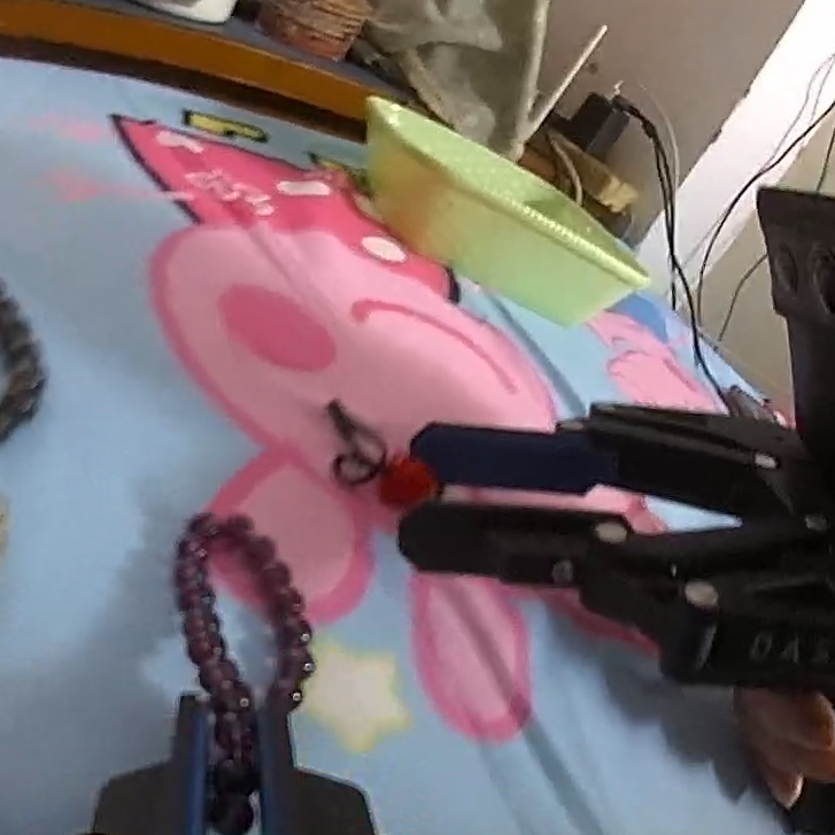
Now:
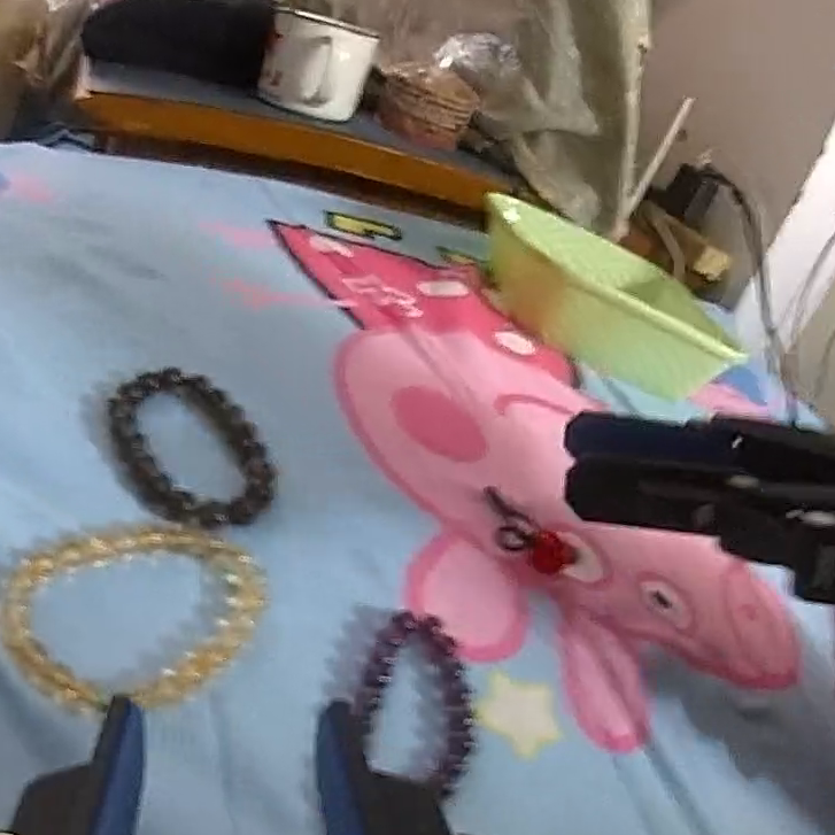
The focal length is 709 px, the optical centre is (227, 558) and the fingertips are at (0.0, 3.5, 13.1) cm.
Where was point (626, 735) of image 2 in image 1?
[499, 719]
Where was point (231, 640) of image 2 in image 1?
out of view
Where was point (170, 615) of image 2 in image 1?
out of view
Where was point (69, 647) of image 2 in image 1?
out of view
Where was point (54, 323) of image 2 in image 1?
out of view
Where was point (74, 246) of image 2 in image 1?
out of view
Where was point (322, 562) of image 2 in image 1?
[91, 492]
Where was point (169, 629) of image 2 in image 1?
out of view
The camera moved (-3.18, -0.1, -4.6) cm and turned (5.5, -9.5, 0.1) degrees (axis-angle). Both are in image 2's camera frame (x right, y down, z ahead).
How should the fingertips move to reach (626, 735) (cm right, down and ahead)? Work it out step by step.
Match in image 1: (499, 719)
Lens distortion: too large to triangulate
Depth by eye ≈ 19.0 cm
Right of the camera ≈ 12.4 cm
Down from the camera ≈ 5.5 cm
Offset = (right, down, depth) - fingertips = (12.4, 5.5, 19.0) - (0.0, 3.5, 13.1) = (12.4, 2.0, 5.9) cm
Between the fingers? no
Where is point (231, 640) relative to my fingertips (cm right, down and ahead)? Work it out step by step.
Match in image 1: out of view, so can't triangulate
Depth by eye ≈ 18.0 cm
Right of the camera = (x - centre x) × depth / focal length = (231 - 227) × 18.0 / 709 = 0.1 cm
Down from the camera = (y - centre y) × depth / focal length = (640 - 558) × 18.0 / 709 = 2.1 cm
Offset = (right, down, depth) - fingertips = (0.1, 2.1, 18.0) - (0.0, 3.5, 13.1) = (0.1, -1.4, 4.9) cm
Between the fingers? no
